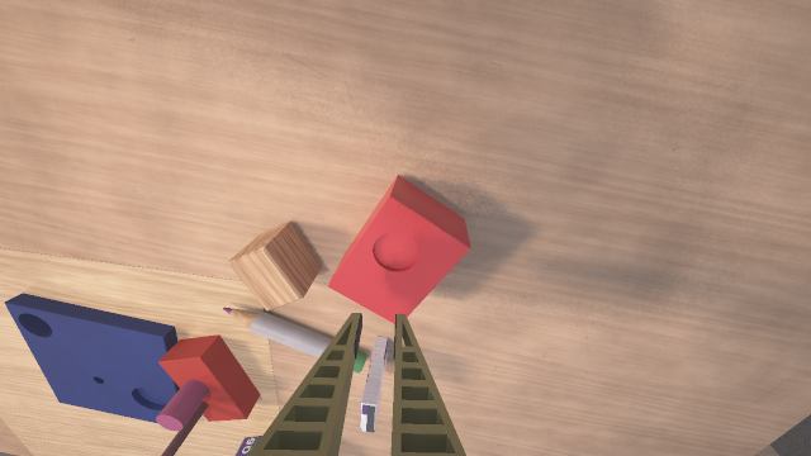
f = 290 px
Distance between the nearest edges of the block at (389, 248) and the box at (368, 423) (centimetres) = 5.6
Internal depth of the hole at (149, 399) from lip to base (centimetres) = 0.6
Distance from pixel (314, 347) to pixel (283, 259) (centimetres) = 10.2
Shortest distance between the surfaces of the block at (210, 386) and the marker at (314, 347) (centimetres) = 4.6
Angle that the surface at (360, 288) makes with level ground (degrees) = 0
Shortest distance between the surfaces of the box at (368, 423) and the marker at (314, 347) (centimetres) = 0.7
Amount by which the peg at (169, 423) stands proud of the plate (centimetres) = 3.3
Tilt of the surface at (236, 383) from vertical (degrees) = 0
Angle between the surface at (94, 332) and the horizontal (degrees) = 0
